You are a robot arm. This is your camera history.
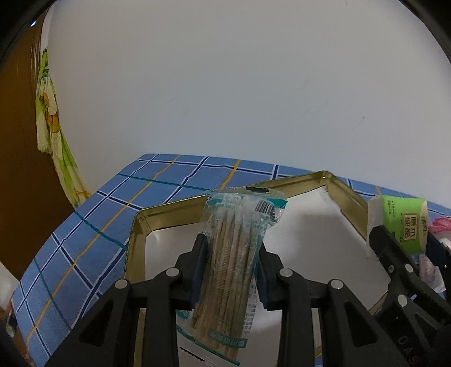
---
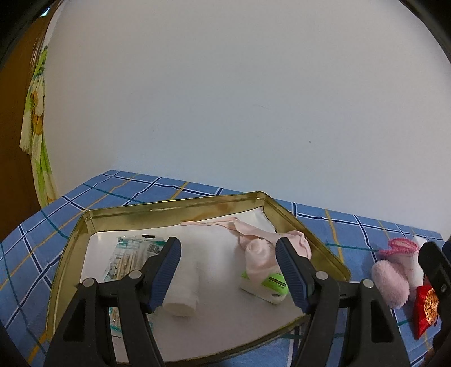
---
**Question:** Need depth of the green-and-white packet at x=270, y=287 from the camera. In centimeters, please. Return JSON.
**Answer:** {"answer_cm": 14.4}

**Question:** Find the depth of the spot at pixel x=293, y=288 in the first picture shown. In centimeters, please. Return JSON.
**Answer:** {"answer_cm": 6.7}

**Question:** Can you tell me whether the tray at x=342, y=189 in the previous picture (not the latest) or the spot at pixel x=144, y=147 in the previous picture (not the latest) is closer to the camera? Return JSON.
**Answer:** {"answer": "tray at x=342, y=189 in the previous picture (not the latest)"}

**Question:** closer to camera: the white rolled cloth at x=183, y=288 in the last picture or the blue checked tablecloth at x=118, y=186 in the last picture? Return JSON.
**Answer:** {"answer": "white rolled cloth"}

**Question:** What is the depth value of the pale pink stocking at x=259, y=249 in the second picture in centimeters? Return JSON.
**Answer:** {"answer_cm": 17.1}

